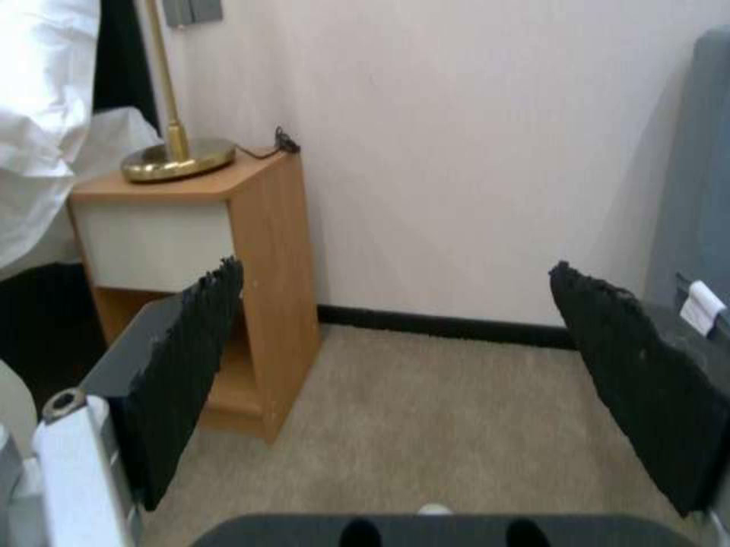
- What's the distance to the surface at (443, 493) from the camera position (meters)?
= 0.706
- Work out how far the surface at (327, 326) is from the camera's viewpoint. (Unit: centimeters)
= 114.7
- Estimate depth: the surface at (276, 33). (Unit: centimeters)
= 93.5
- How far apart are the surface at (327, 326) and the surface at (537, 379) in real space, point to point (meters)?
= 0.599
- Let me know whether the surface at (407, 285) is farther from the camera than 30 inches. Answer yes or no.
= yes
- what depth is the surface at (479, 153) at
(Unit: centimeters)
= 88.3
